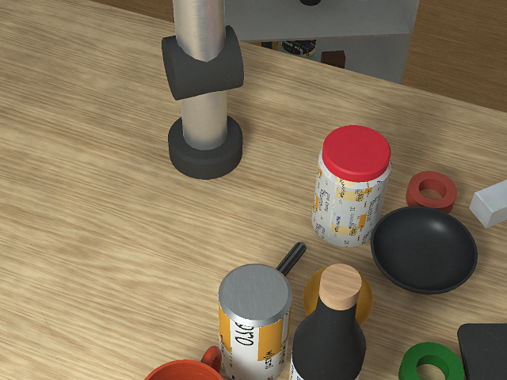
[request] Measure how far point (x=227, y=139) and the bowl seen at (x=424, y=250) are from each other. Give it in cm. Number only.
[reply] 25.9
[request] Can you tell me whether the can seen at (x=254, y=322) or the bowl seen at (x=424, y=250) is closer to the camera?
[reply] can
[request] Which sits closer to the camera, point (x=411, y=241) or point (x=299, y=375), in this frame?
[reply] point (x=299, y=375)
